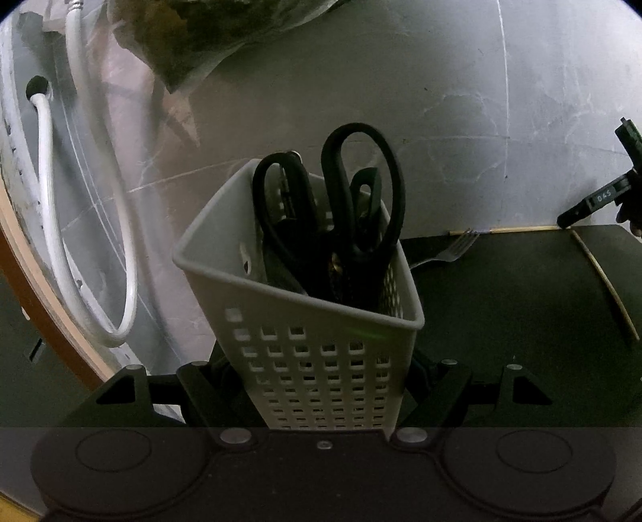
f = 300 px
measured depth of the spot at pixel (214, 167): 13.7 inches
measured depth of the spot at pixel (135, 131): 12.2 inches
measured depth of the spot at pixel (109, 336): 11.1 inches
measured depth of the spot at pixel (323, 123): 12.5 inches
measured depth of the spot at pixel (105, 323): 15.4 inches
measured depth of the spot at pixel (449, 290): 12.1 inches
